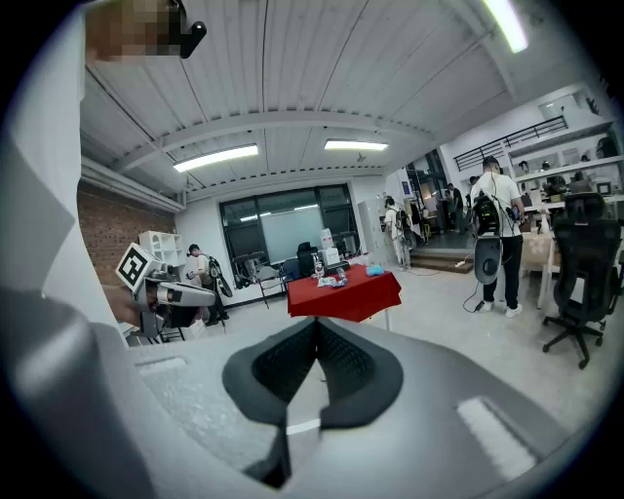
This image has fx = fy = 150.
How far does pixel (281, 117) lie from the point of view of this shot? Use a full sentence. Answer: Pixel (281, 117) lies at roughly 1.572 meters from the camera.
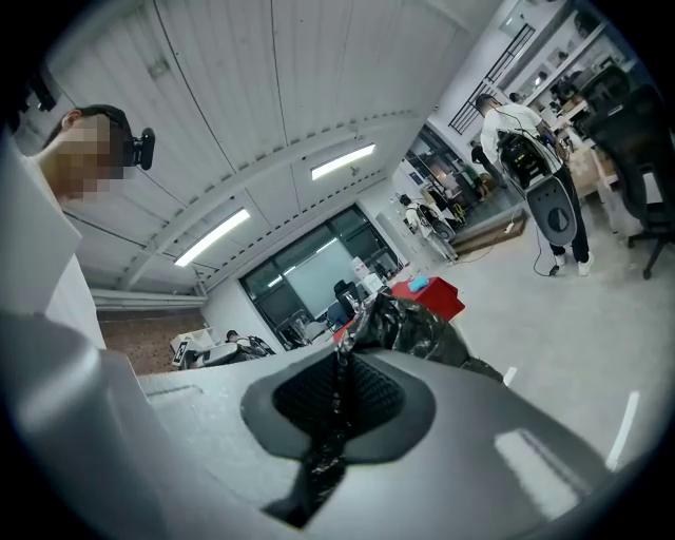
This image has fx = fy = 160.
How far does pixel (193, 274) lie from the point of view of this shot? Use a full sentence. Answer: Pixel (193, 274) lies at roughly 2.620 meters from the camera.
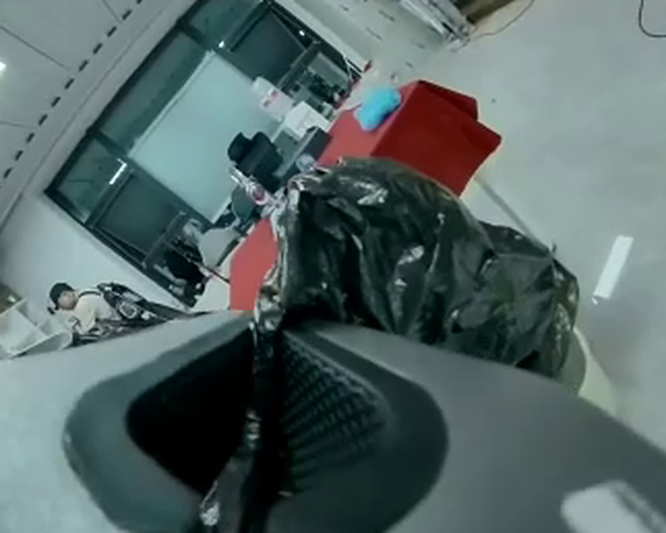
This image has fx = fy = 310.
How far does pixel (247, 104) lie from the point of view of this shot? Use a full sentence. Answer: Pixel (247, 104) lies at roughly 3.228 meters from the camera.
